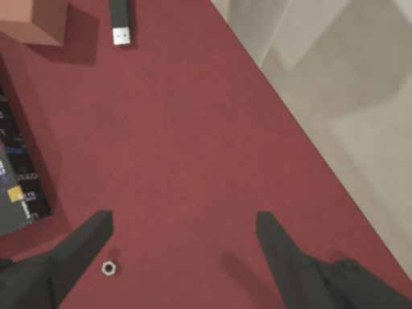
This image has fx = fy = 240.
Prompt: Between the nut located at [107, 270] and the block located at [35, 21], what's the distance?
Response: 188 millimeters

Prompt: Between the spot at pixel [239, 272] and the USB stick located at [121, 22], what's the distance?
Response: 215 millimeters

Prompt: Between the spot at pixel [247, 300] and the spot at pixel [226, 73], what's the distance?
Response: 178 millimeters

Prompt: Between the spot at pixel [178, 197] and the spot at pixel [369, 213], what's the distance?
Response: 857 millimeters

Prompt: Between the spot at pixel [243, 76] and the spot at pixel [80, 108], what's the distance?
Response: 133 millimeters

